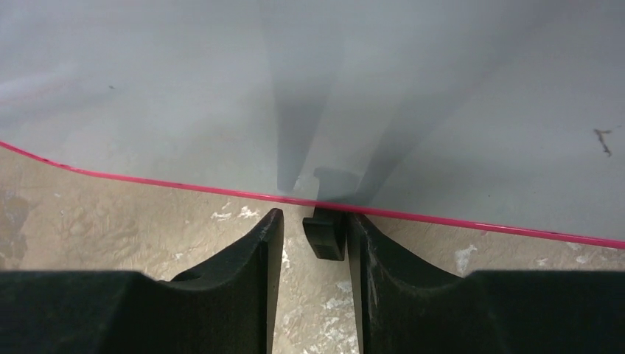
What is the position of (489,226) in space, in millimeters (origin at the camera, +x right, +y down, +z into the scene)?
(74, 20, 137)

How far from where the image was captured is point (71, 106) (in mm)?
213

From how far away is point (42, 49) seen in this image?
0.215 metres

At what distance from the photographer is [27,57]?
22.4 centimetres

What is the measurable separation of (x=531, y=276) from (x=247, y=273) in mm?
65

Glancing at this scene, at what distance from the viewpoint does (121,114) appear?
0.198 meters

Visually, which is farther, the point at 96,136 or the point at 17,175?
the point at 17,175

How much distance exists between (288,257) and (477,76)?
12.2 cm

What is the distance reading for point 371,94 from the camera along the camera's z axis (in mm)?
149

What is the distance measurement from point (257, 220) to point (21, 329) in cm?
14.1

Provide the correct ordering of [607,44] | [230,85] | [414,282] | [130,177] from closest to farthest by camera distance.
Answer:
[414,282] < [607,44] < [230,85] < [130,177]

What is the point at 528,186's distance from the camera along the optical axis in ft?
0.431

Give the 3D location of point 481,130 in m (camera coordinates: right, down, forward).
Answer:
(0.069, -0.021, 0.135)

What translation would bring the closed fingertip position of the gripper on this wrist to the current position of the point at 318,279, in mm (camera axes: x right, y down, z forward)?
(2, 24, 14)

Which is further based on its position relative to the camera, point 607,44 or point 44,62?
point 44,62

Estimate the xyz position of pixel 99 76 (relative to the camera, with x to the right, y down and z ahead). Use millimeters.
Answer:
(-137, -66, 198)

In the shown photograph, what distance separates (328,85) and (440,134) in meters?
0.057

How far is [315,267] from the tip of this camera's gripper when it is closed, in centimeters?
2.3

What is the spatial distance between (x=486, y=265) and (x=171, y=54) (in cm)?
19.5

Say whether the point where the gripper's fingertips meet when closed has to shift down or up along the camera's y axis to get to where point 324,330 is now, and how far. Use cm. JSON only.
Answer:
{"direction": "down", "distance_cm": 5.0}

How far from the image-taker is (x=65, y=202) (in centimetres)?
21.8

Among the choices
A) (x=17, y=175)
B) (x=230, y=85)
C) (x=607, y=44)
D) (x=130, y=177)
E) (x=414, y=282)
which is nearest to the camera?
(x=414, y=282)

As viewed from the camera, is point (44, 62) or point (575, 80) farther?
point (44, 62)

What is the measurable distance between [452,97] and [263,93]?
0.299 feet

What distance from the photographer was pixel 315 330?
0.538 ft

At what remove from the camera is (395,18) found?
0.144 metres

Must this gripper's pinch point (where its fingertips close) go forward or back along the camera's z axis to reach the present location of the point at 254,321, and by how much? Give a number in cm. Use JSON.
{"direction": "back", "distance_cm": 6.0}
